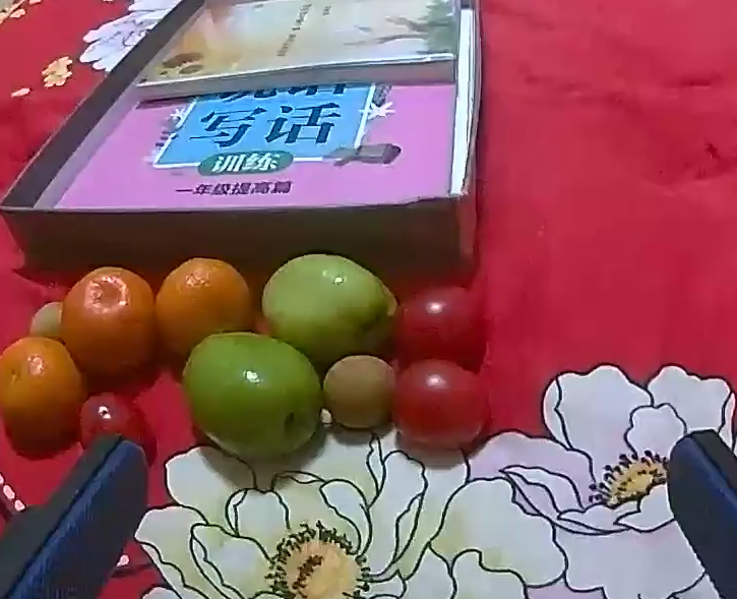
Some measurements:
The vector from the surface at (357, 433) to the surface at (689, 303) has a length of 0.129 metres.
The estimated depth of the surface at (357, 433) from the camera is 0.209 metres.
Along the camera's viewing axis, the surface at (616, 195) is 0.256 metres out.
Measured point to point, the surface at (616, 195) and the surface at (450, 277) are 0.085 metres apart.
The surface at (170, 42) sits 0.419 metres from the camera.
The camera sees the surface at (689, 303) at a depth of 0.208 metres.
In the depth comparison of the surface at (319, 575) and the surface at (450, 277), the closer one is the surface at (319, 575).
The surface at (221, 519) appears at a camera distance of 0.194 metres.
